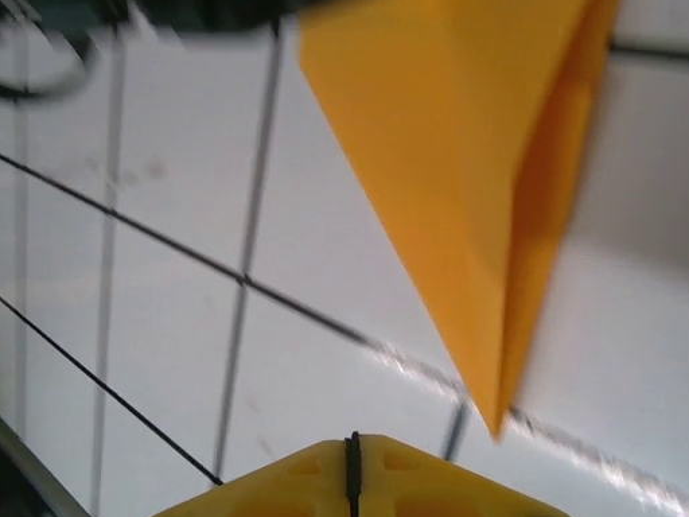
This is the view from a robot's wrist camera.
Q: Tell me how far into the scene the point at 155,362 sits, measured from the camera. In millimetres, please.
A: 261 mm or so.
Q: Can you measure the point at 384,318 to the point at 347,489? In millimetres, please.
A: Roughly 107 mm in a straight line.
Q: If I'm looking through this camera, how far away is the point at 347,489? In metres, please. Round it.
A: Around 0.07 m.
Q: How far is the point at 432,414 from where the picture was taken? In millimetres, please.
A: Depth: 169 mm.
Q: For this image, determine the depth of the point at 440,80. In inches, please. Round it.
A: The camera is 6 in from the point at 440,80.
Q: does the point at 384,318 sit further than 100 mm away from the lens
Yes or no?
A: yes
